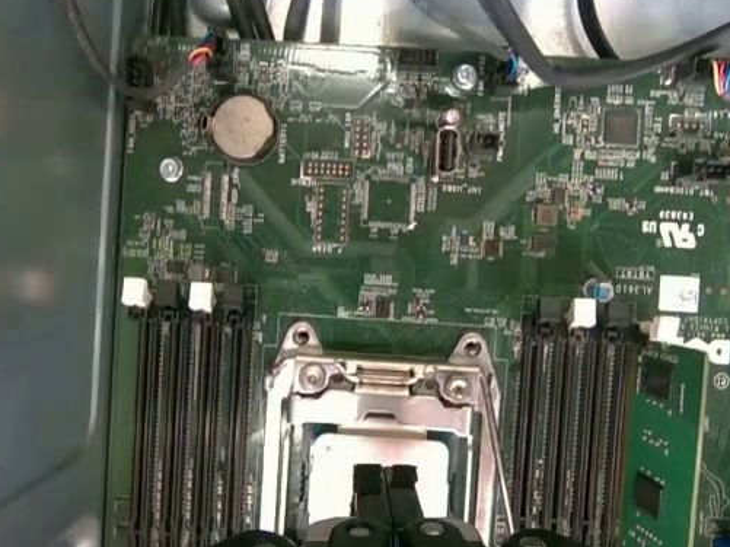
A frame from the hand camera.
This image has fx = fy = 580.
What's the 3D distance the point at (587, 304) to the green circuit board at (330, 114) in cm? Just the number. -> 10.0
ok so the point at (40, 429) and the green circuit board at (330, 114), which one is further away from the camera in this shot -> green circuit board at (330, 114)
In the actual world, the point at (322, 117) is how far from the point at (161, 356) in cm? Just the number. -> 9.5
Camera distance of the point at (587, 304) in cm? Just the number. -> 17.1
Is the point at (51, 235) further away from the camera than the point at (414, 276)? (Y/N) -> N
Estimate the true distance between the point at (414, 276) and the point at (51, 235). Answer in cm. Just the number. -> 10.8
